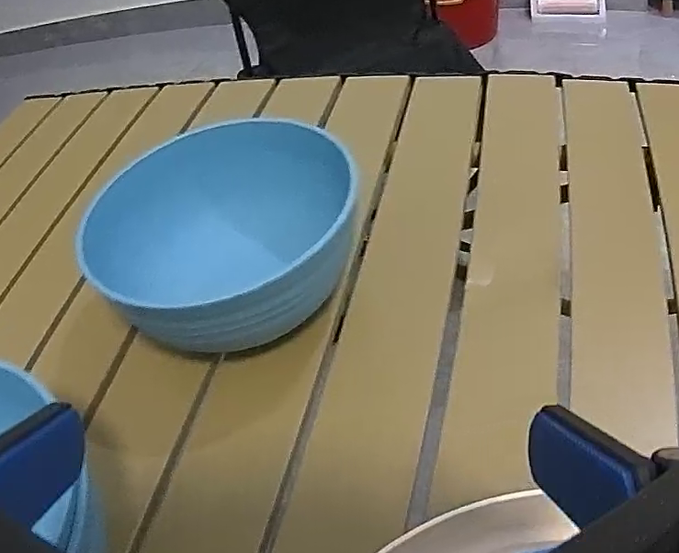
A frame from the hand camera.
### Tell me the distance from the viewpoint to the spot at pixel x=379, y=291.
14.7 in

### What is the distance between the camera and the spot at pixel x=8, y=21?
80.8 in

### Give the pixel coordinates of a pale plate.
x=464, y=543

